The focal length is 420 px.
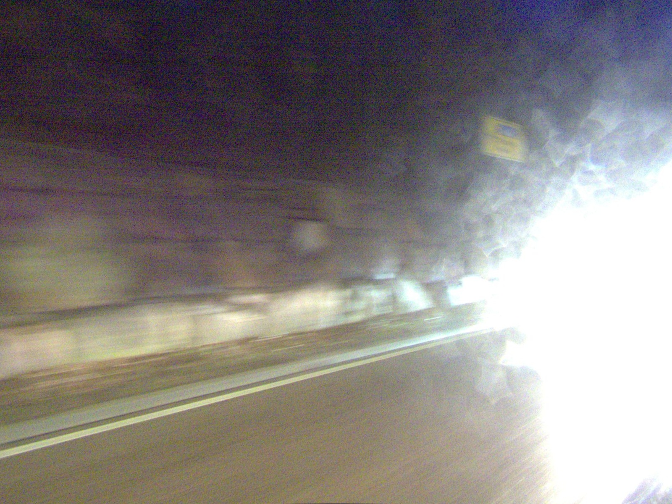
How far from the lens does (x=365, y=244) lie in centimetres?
743

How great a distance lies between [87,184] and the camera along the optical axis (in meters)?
4.79

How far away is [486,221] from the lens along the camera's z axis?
10.1 meters

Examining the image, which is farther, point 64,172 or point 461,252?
point 461,252

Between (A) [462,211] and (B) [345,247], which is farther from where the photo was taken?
(A) [462,211]

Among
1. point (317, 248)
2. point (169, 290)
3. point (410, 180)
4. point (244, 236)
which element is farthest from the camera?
point (410, 180)

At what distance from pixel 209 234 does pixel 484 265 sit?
6727mm

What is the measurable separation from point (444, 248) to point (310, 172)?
4135mm

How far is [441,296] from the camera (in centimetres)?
862

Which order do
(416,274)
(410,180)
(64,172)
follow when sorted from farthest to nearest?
(410,180)
(416,274)
(64,172)

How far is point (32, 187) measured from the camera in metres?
4.48

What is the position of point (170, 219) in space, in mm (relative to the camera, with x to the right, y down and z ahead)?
(-2110, -398, 5310)

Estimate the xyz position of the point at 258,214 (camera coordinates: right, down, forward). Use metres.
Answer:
(-1.13, -0.53, 6.14)

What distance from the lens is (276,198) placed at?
6.38 m

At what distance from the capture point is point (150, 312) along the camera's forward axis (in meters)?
5.01

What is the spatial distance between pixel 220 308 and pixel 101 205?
1.89 meters

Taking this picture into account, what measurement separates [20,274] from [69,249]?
50 centimetres

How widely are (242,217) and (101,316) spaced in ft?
7.08

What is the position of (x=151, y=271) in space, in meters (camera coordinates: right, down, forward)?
(-2.27, 0.23, 5.13)

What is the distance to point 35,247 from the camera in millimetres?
4387

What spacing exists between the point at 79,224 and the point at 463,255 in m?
7.43

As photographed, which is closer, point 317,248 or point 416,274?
point 317,248

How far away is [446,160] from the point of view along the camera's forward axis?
1751 cm
